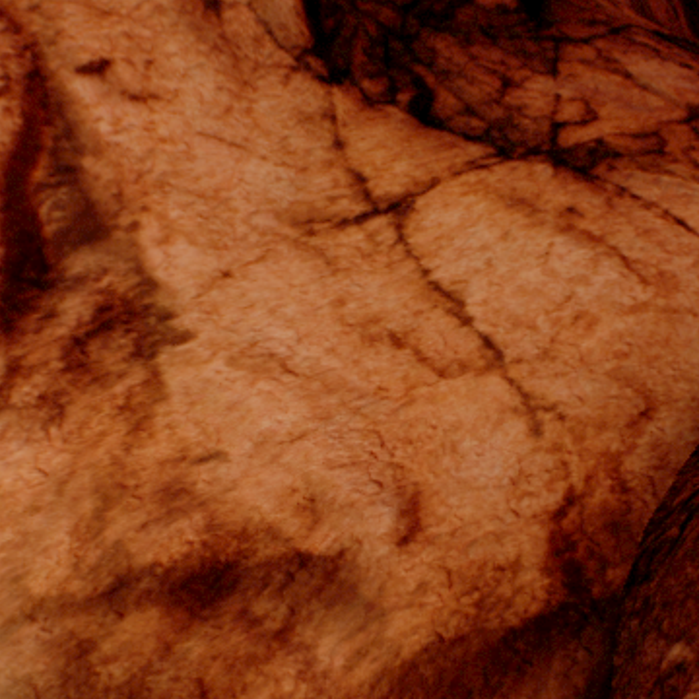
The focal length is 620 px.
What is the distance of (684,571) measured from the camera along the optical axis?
9.79 ft

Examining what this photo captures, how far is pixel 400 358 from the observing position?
436cm

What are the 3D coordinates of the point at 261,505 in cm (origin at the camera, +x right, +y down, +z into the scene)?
(-53, 98, 387)

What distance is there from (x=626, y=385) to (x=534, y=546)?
134cm

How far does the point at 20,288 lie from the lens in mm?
4769

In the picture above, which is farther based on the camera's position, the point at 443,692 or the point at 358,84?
the point at 358,84

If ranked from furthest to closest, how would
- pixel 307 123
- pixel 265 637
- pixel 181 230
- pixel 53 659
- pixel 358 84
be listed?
pixel 358 84 → pixel 307 123 → pixel 181 230 → pixel 53 659 → pixel 265 637

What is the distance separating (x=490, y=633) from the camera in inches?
142

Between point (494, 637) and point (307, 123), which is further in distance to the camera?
point (307, 123)

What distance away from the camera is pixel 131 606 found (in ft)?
13.3

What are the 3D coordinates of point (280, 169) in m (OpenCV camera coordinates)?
(-0.49, -1.37, 5.40)

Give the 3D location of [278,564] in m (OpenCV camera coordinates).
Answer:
(-0.43, 1.35, 3.83)

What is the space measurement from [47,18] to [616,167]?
4487mm

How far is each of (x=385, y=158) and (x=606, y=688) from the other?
440 centimetres

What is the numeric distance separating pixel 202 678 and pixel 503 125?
5055 mm

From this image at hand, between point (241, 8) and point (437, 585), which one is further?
point (241, 8)

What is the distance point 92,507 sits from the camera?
408 cm

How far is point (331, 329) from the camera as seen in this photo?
4.49m

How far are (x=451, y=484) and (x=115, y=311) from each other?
2560mm

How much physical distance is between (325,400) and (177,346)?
1.07m

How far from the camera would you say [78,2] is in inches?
218

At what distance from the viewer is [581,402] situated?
415 centimetres

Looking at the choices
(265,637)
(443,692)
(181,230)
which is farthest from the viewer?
(181,230)
